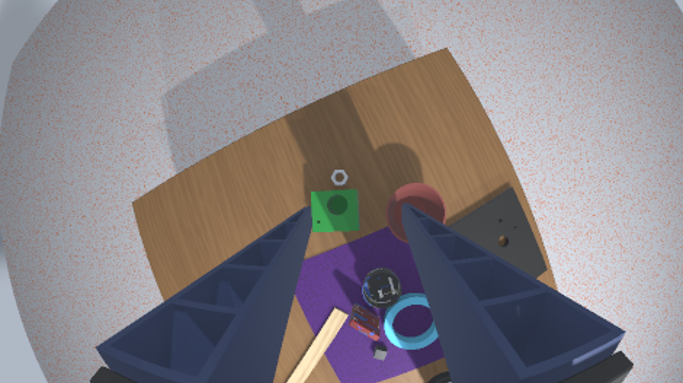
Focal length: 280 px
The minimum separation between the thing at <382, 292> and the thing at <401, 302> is 0.8cm.
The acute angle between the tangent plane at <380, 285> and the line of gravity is 90 degrees.
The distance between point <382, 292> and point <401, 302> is 3.8cm.
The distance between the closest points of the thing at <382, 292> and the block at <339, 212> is 7.5cm.
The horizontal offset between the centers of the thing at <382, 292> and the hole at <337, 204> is 15.4cm.
